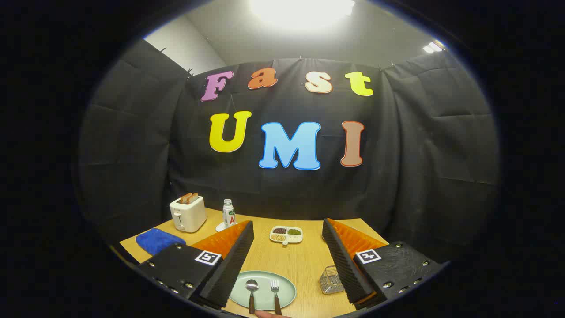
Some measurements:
Work out how far pixel (212, 241) is from the camera's viewpoint. Measure in inches. Use a full sentence. Answer: The distance between the camera and pixel (212, 241) comes out to 3.6 inches.
What's the range from the camera to pixel (307, 63) in inches? Use a full sentence. Answer: Relative to the camera, pixel (307, 63) sits at a depth of 35.2 inches.
What's the camera depth reading for pixel (397, 110) in inches? Use a full sentence. Answer: The distance between the camera and pixel (397, 110) comes out to 30.3 inches.
How far from the camera would you say pixel (358, 159) is in inches? Tell me briefly. Answer: The distance from the camera to pixel (358, 159) is 32.4 inches.
